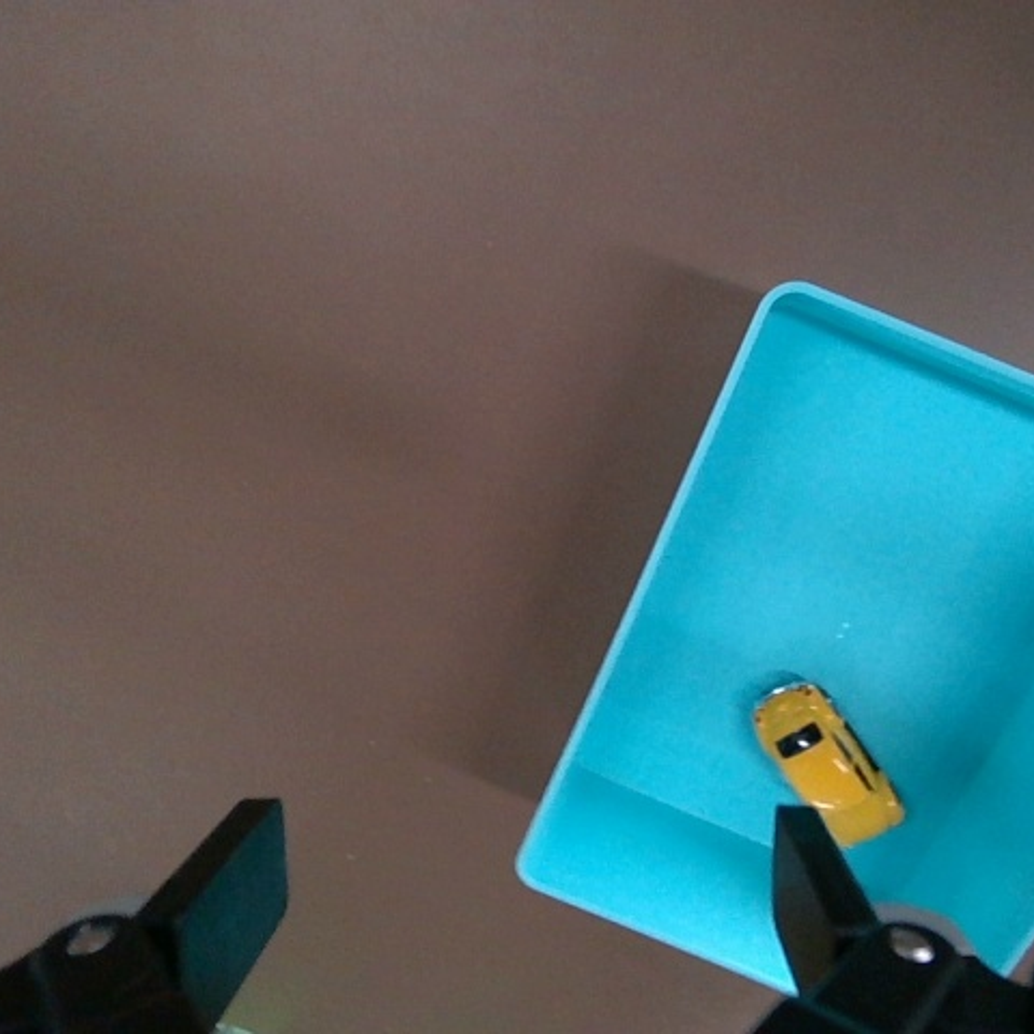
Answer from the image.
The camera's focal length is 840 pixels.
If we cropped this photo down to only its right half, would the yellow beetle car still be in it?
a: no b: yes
b
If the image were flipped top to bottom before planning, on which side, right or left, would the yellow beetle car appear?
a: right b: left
a
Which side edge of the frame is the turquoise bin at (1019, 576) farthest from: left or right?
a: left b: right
a
